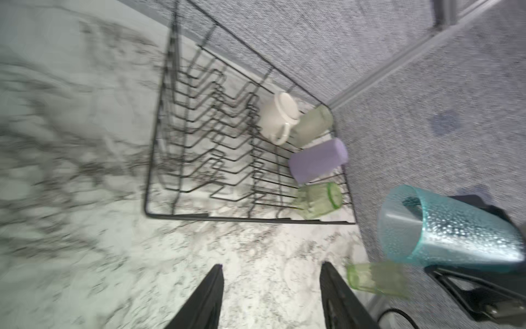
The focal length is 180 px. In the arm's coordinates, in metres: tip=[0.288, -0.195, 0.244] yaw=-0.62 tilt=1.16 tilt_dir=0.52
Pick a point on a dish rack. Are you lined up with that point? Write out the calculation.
Dish rack: pixel (227, 219)
Where the gripper would land, going straight down: (144, 280)
Error right in the picture ≈ 0.043 m
Error up in the picture ≈ 0.059 m
Picture right, in the arm's axes = (cos(yaw), sin(yaw)) = (cos(-0.62), sin(-0.62)) = (0.814, -0.581)
Picture up, in the arm's axes = (-sin(yaw), cos(yaw)) = (0.581, 0.814)
Move = error right × picture right + error up × picture up = 0.043 × (0.814, -0.581) + 0.059 × (0.581, 0.814) = (0.069, 0.023) m
Target = tip + move = (0.288, -0.195) + (0.069, 0.023) = (0.357, -0.172) m
Distance to move = √(0.069² + 0.023²) = 0.073 m
Lined up (within 0.02 m)? 0.073 ≥ 0.02, so no
